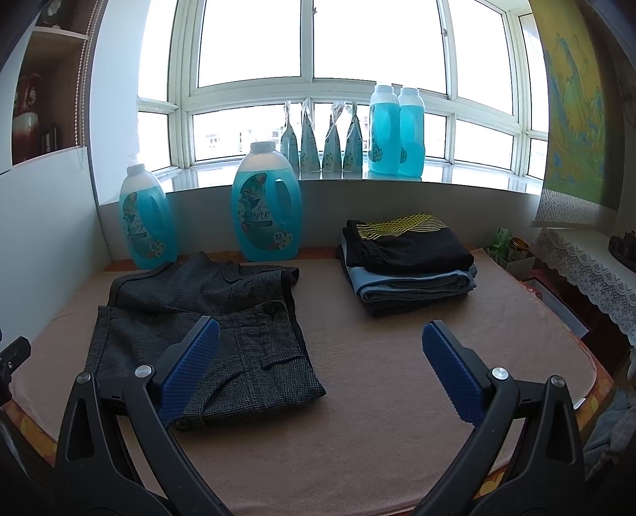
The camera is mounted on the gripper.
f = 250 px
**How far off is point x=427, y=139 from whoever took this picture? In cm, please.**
129.1 centimeters

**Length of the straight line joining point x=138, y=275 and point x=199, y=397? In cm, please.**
36.6 centimeters

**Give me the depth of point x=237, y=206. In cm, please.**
52.4 centimeters

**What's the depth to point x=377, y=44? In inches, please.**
39.7 inches

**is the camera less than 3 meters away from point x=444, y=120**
Yes

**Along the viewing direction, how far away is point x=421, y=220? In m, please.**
0.567 meters

